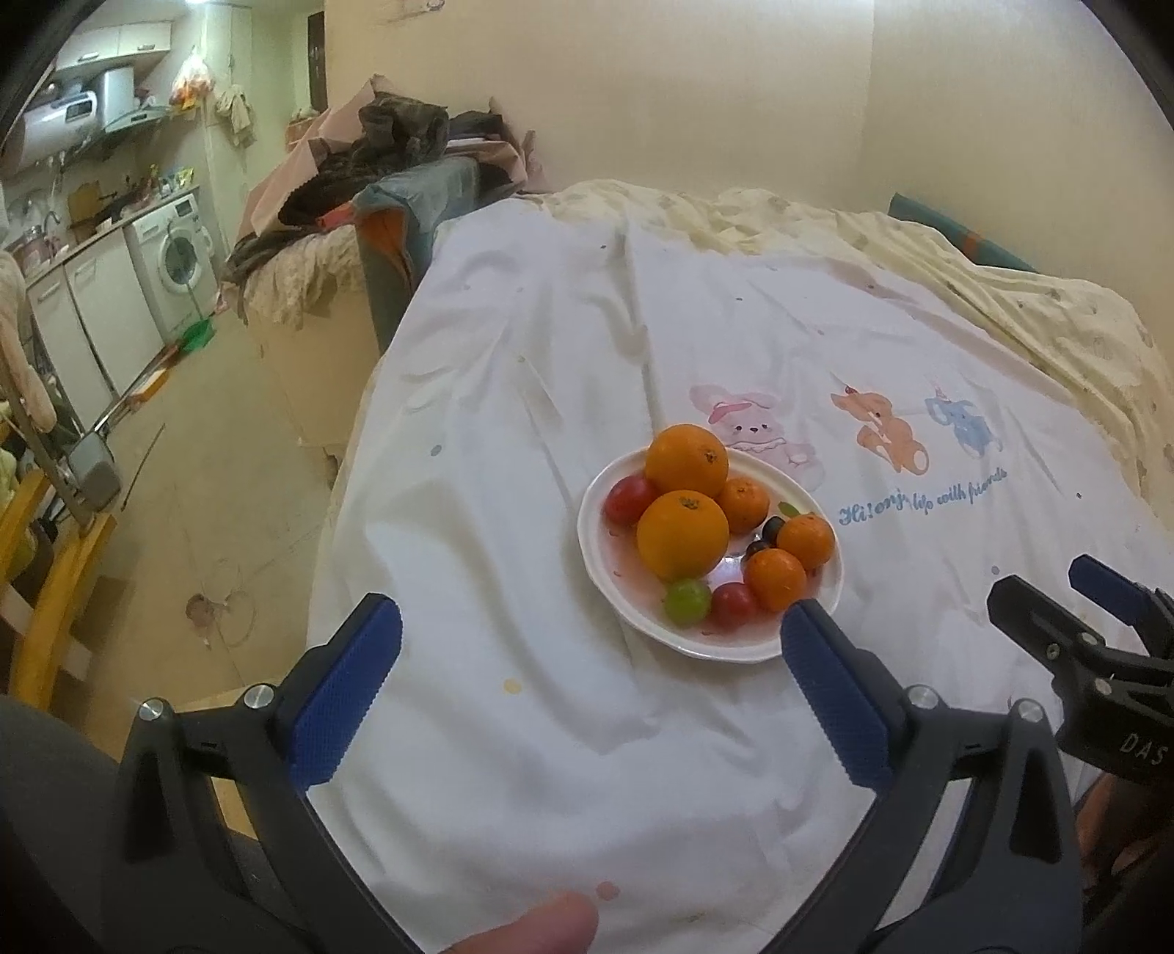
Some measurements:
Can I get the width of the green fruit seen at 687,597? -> about 3.0 cm
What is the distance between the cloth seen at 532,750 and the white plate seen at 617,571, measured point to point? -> about 13.2 cm
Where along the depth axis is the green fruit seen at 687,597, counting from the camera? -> about 26.4 cm
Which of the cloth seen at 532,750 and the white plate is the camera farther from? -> the white plate
